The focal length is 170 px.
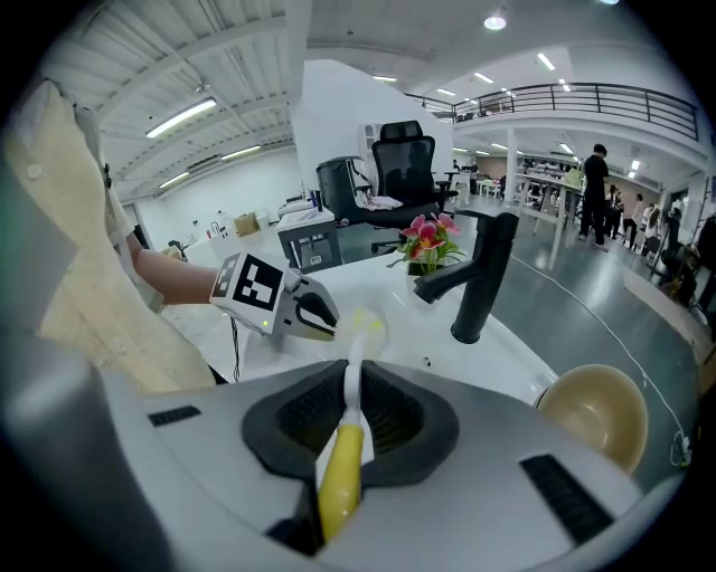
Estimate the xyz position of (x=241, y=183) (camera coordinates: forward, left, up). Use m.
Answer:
(3.946, 3.341, 2.797)

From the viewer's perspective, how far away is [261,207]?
445.0 centimetres

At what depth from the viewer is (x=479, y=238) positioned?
0.499 feet

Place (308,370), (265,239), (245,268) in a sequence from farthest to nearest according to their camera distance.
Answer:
(265,239) → (245,268) → (308,370)

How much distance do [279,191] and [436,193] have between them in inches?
181.19

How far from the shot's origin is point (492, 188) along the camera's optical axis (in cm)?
382.6

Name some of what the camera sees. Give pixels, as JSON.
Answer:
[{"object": "yellow-and-white handle", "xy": [339, 476]}]

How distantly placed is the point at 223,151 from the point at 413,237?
5.995m

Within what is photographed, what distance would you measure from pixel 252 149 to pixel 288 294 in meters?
5.742

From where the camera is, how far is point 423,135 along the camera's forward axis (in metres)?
1.073

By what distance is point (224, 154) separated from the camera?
3418mm

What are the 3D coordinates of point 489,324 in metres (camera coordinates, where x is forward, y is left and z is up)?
(0.217, -0.205, -0.069)

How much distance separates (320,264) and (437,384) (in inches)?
50.45

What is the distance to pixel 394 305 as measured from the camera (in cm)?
31.3

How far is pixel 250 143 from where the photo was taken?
3.424 m

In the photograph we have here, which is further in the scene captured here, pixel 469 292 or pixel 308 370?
pixel 469 292

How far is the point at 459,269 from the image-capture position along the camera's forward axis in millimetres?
150

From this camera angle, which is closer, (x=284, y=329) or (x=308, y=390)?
(x=308, y=390)
